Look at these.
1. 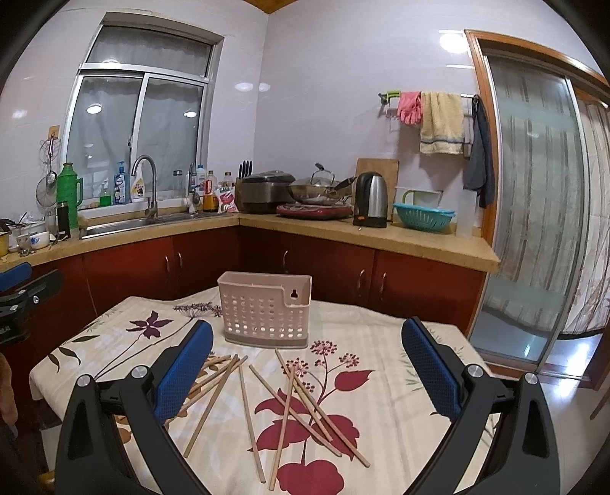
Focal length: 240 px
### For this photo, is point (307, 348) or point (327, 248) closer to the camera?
point (307, 348)

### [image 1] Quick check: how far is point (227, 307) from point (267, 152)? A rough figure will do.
157 cm

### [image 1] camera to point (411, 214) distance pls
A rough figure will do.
92 cm

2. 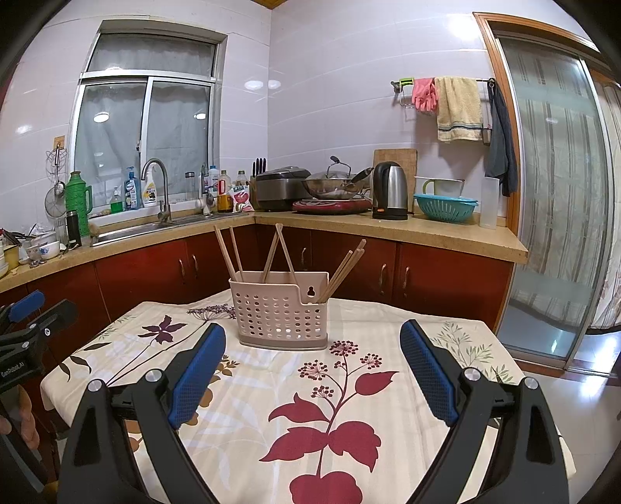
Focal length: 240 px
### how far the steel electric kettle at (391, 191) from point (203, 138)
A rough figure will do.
148 cm

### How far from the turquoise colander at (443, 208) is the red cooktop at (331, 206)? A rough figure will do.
47 cm

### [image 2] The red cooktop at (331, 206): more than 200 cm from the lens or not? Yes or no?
no

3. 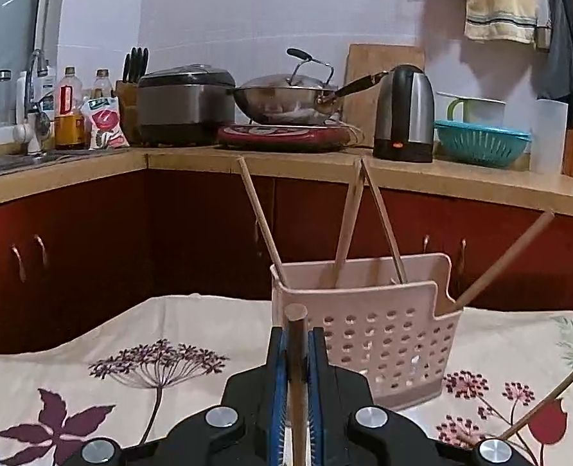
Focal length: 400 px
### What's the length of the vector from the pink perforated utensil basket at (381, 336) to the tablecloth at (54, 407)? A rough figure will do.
34 cm

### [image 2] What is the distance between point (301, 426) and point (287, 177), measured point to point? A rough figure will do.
115 cm

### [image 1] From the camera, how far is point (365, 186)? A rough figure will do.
87 cm

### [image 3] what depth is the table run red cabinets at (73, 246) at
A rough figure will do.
75 cm

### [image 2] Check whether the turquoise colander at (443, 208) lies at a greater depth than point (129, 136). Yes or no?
no

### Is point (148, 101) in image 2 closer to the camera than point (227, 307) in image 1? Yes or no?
no

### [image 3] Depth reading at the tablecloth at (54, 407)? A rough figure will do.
33 cm

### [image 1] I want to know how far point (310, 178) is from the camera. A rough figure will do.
107 cm

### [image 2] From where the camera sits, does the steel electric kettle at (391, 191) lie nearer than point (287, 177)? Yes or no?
yes

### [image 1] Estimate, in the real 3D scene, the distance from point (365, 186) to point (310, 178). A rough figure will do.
30 cm

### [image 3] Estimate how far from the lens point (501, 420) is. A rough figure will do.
34 cm

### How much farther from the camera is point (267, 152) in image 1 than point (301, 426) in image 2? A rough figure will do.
143 cm

